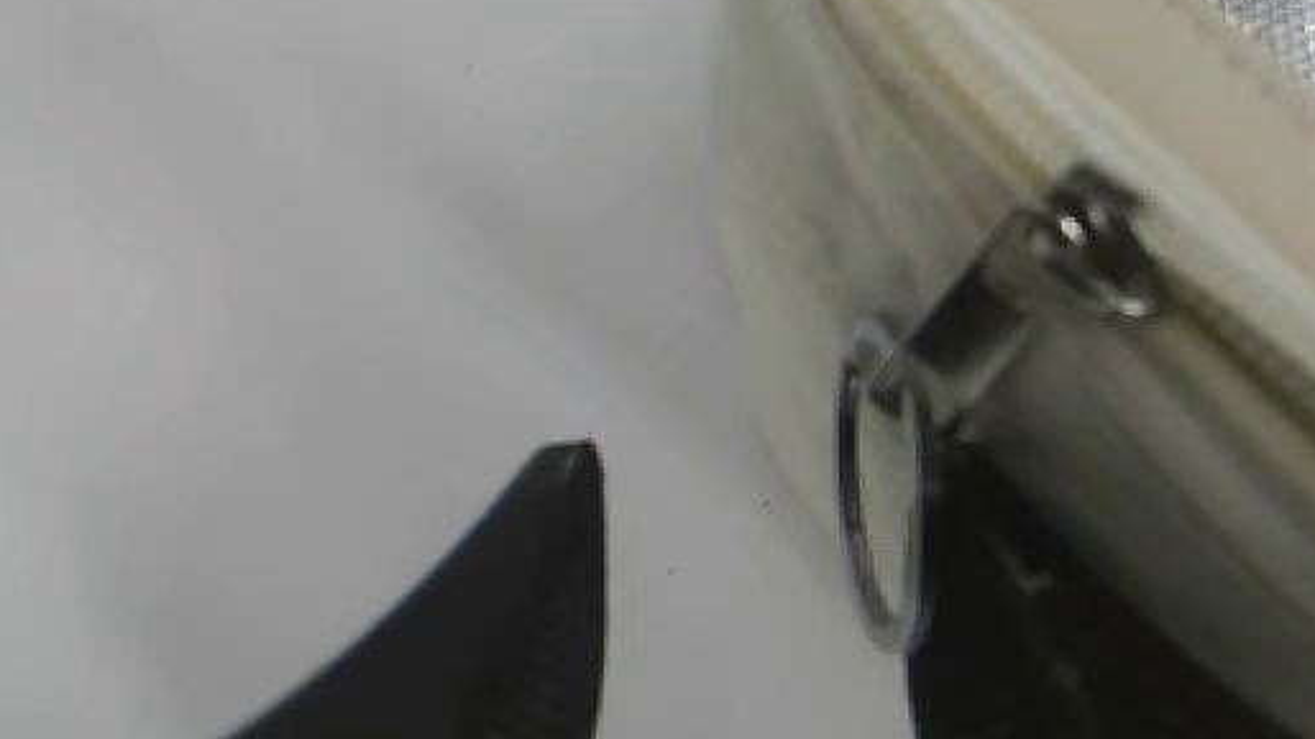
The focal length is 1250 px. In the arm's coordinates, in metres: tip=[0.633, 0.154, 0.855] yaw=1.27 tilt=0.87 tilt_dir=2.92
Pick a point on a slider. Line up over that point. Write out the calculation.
Slider: pixel (1093, 249)
Going straight down, the gripper lands at: (801, 667)
Error right in the image ≈ 0.028 m
Error up in the image ≈ 0.009 m
Image right, in the arm's axes = (cos(yaw), sin(yaw)) = (cos(1.27), sin(1.27)) = (0.296, 0.955)
Image up, in the arm's axes = (-sin(yaw), cos(yaw)) = (-0.955, 0.296)
Move = error right * image right + error up * image up = 0.028 * (0.296, 0.955) + 0.009 * (-0.955, 0.296) = (0.000, 0.029) m
Target = tip + move = (0.633, 0.154) + (0.000, 0.029) = (0.633, 0.183) m
Distance to move = sqrt(0.000^2 + 0.029^2) = 0.029 m
Lined up before the move (within 0.02 m)? 0.029 >= 0.02, so no
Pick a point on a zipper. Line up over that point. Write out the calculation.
Zipper: pixel (935, 39)
Going straight down, the gripper lands at: (801, 667)
Error right in the image ≈ 0.017 m
Error up in the image ≈ 0.026 m
Image right, in the arm's axes = (cos(yaw), sin(yaw)) = (cos(1.27), sin(1.27)) = (0.296, 0.955)
Image up, in the arm's axes = (-sin(yaw), cos(yaw)) = (-0.955, 0.296)
Move = error right * image right + error up * image up = 0.017 * (0.296, 0.955) + 0.026 * (-0.955, 0.296) = (-0.020, 0.024) m
Target = tip + move = (0.633, 0.154) + (-0.020, 0.024) = (0.613, 0.178) m
Distance to move = sqrt((-0.020)^2 + 0.024^2) = 0.031 m
Lined up before the move (within 0.02 m)? 0.031 >= 0.02, so no
